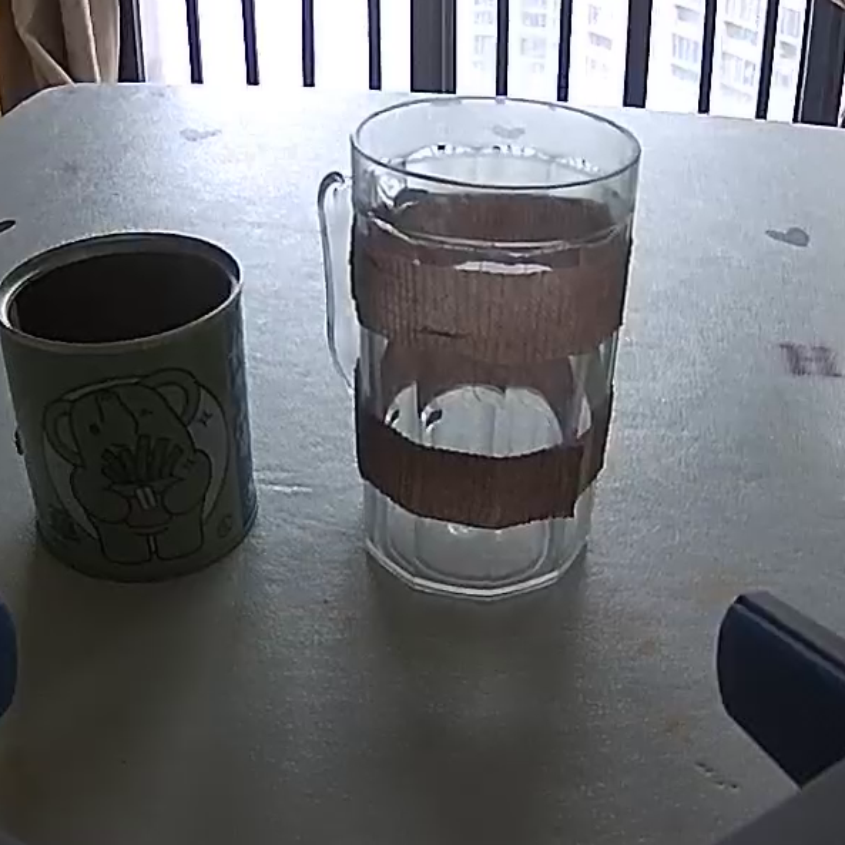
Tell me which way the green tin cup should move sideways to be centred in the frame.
right

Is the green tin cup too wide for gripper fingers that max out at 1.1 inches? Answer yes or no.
yes

